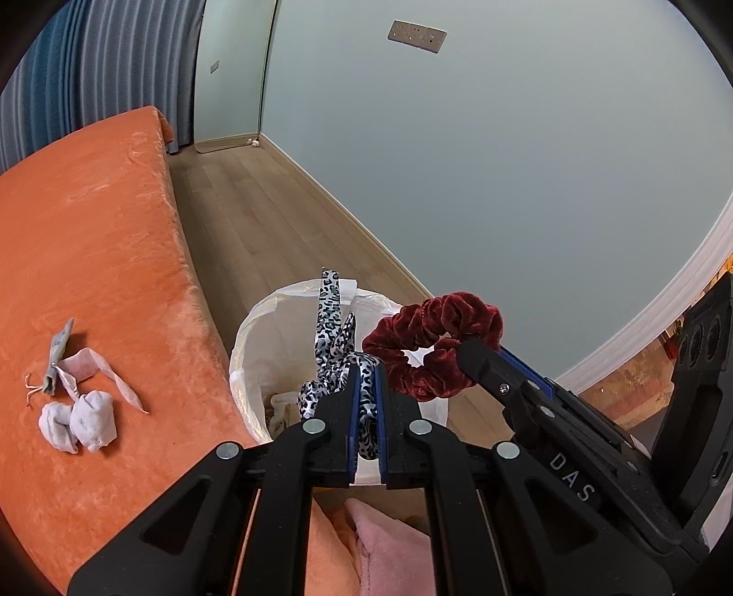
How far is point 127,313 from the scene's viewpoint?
27.2 centimetres

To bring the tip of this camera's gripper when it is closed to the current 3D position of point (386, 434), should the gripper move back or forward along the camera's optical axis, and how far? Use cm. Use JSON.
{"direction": "back", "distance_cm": 5.5}

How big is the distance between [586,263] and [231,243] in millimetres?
1244

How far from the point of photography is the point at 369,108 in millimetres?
942

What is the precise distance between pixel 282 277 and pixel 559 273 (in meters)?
0.93

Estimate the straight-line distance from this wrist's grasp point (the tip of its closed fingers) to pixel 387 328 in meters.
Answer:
0.04

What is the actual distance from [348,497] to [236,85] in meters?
2.21

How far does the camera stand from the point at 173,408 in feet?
0.76

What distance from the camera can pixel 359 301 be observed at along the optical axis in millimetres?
382

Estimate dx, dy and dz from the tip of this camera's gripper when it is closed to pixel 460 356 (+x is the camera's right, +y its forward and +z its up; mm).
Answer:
(48, 8, 4)

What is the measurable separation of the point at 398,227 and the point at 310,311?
2.591 ft

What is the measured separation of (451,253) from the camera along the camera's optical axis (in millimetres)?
937

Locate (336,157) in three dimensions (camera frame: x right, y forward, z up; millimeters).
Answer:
(-150, 1196, 652)

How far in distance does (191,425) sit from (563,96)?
3.191 ft

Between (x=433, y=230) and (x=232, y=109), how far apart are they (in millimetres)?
1629

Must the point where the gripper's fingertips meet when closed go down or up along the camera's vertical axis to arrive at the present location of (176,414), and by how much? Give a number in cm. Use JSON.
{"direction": "down", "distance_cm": 8.9}

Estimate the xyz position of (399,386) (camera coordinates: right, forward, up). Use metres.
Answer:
(0.018, 0.159, -0.052)

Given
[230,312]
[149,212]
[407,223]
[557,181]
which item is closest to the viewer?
[149,212]

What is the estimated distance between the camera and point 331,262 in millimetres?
1136

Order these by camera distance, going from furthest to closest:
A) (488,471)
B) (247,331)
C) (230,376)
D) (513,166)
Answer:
1. (513,166)
2. (247,331)
3. (230,376)
4. (488,471)

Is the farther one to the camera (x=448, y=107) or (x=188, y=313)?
(x=448, y=107)

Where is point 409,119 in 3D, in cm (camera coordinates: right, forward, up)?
(14.4, 84.0, 62.3)

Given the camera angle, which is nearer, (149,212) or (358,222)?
(149,212)

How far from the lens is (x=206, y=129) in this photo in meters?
1.43

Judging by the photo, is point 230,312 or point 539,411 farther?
point 230,312

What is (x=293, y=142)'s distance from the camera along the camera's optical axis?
1.41 metres

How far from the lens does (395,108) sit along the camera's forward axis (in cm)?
85.9
